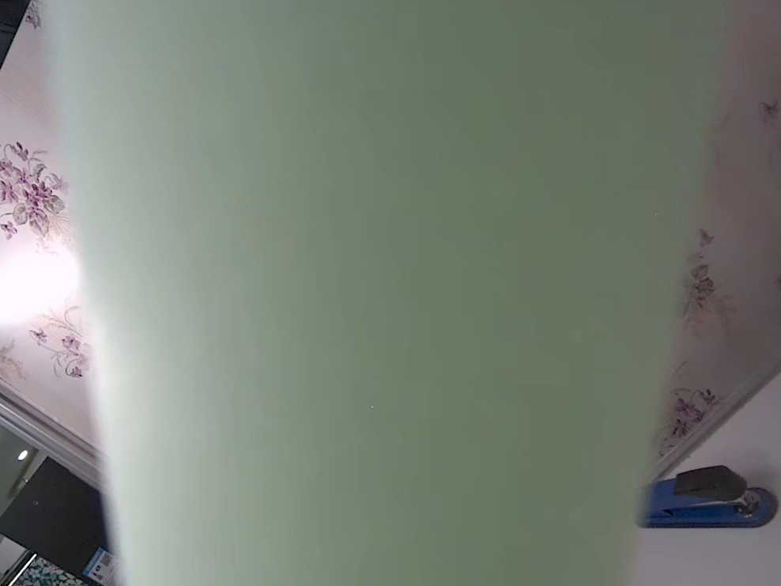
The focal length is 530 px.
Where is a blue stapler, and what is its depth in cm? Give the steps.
Location: (707, 497)
Edges: (709, 467), (710, 527)
Apparent size = √((710 - 709)² + (527 - 467)²) = 60 px
Actual size ≈ 6.6 cm
Depth = focal length × actual size / apparent size = 530 × 6.6 / 60 = 58.3 cm
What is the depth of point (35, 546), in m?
0.87
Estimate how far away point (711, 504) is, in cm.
57.0
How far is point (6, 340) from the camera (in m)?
0.76
